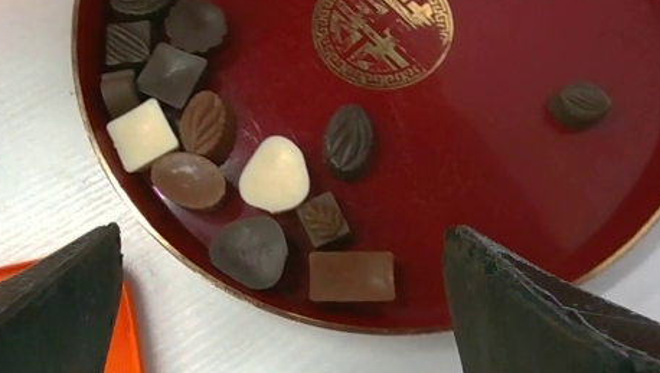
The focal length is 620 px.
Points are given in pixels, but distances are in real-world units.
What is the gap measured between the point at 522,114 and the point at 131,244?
0.645ft

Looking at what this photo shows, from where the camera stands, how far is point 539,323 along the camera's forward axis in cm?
9.5

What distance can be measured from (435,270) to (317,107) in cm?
9.5

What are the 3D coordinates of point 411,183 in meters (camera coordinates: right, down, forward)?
(0.037, -0.002, 0.294)

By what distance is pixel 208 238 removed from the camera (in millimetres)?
284

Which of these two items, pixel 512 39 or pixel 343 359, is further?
pixel 512 39

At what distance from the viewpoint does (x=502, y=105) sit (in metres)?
0.303

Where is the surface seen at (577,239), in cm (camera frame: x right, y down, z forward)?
(11.0, 2.4, 28.8)

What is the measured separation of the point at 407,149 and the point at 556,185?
0.230ft

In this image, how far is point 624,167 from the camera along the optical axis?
29.5 centimetres

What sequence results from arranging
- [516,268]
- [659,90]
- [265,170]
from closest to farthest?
[516,268] → [265,170] → [659,90]

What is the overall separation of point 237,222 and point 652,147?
0.637 ft

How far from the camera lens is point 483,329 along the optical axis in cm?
12.1

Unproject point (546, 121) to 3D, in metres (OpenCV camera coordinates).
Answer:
(0.102, -0.031, 0.301)

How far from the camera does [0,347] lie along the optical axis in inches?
3.29

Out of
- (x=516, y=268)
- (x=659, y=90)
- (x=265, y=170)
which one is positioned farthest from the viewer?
(x=659, y=90)

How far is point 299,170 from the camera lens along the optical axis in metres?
0.279

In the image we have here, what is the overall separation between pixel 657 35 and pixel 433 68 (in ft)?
0.362

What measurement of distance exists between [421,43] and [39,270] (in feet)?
0.789

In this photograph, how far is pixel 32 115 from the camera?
1.018 feet

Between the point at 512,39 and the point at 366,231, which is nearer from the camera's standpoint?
the point at 366,231

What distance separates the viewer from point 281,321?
0.285m
